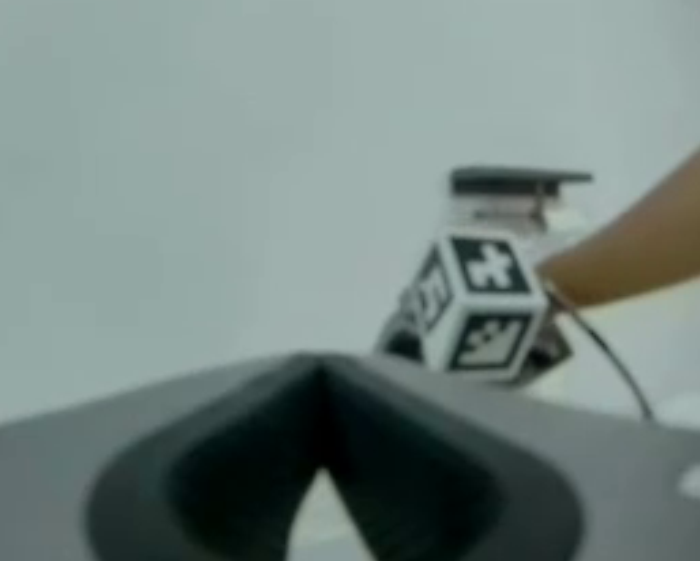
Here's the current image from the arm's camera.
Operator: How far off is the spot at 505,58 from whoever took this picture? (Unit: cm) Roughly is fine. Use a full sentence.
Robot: The distance from the camera to the spot at 505,58 is 74 cm.
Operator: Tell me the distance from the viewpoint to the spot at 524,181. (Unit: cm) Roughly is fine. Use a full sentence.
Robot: From where the picture was taken, the spot at 524,181 is about 72 cm away.
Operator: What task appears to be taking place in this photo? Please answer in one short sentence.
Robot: A person appears to be operating a hand-held device fitted with a marker cube, although the exact task is unclear.
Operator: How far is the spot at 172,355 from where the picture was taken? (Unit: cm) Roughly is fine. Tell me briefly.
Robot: The spot at 172,355 sits 63 cm from the camera.
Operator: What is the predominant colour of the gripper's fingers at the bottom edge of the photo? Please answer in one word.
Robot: Grey
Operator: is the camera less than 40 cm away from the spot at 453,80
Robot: no
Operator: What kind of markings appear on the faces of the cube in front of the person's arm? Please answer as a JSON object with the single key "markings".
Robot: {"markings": "black and white fiducial-style patterns"}
